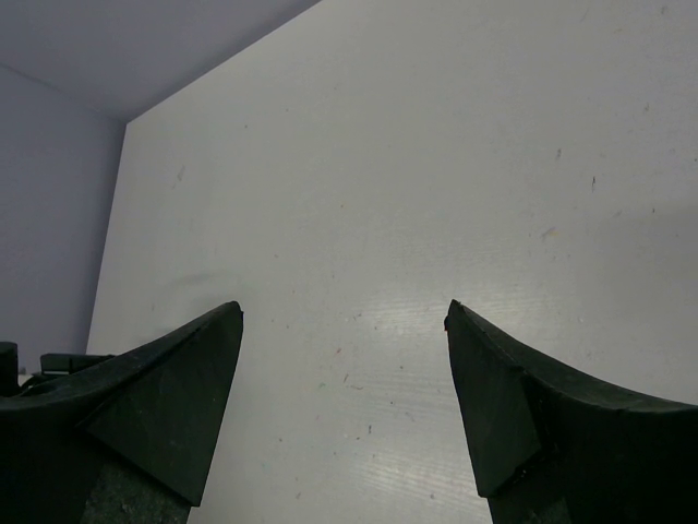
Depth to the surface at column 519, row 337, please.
About 0.319 metres
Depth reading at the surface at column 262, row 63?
About 0.611 metres
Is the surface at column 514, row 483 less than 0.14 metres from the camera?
Yep
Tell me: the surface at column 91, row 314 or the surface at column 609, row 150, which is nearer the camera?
The surface at column 609, row 150
